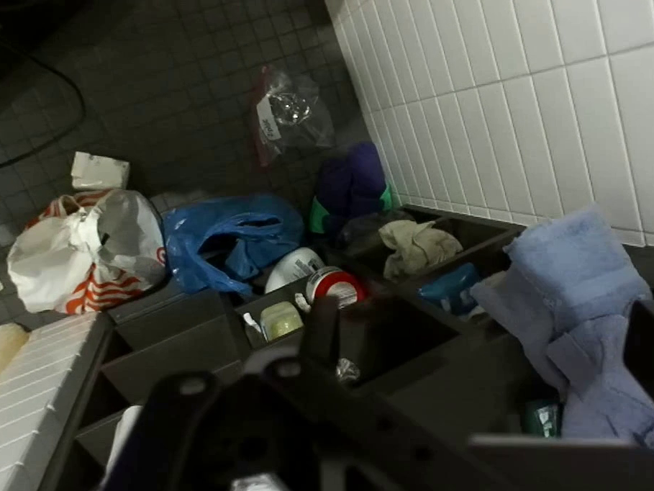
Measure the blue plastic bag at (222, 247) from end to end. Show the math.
Actual size ≈ 31.6 cm
Endpoints: (167, 252), (300, 241)
Size in the image = √((300 - 167)² + (252 - 241)²) = 133 px
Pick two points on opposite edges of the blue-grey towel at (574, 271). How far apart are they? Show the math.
Actual size ≈ 12.5 cm
Endpoints: (544, 224), (602, 315)
Size in the image = √((602 - 544)² + (315 - 224)²) = 108 px
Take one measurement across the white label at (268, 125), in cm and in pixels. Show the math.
Actual size ≈ 9.6 cm
Endpoints: (260, 101), (273, 140)
Size in the image = √((273 - 260)² + (140 - 101)²) = 41 px
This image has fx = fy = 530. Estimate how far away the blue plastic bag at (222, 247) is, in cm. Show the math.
Distance from the camera = focal length · actual size / size in the image = 530 · 31.6 / 133 = 125.9 cm
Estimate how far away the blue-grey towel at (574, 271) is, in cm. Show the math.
Distance from the camera = focal length · actual size / size in the image = 530 · 12.5 / 108 = 61.3 cm
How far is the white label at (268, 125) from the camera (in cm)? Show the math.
Distance from the camera = focal length · actual size / size in the image = 530 · 9.6 / 41 = 124.1 cm
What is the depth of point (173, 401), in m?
0.10
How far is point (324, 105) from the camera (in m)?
1.34
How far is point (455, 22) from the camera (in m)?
0.88
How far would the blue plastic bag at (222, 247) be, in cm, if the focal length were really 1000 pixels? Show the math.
Distance from the camera = focal length · actual size / size in the image = 1000 · 31.6 / 133 = 237.6 cm
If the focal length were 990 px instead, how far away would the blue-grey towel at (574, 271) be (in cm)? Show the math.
Distance from the camera = focal length · actual size / size in the image = 990 · 12.5 / 108 = 114.6 cm
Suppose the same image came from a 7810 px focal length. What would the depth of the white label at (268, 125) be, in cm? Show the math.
Distance from the camera = focal length · actual size / size in the image = 7810 · 9.6 / 41 = 1828.7 cm
